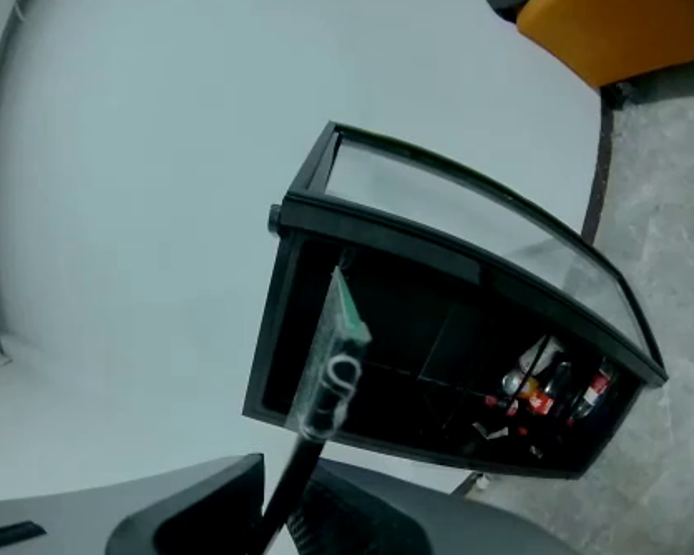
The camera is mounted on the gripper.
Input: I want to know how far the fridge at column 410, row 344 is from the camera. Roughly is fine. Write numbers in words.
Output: Seventy-two centimetres.
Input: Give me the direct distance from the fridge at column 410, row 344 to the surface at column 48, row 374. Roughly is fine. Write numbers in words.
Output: One hundred seventy-two centimetres.
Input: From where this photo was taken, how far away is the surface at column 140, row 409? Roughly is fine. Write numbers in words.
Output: Seventy-three centimetres.
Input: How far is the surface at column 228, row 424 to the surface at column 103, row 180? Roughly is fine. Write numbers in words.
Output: One hundred three centimetres.
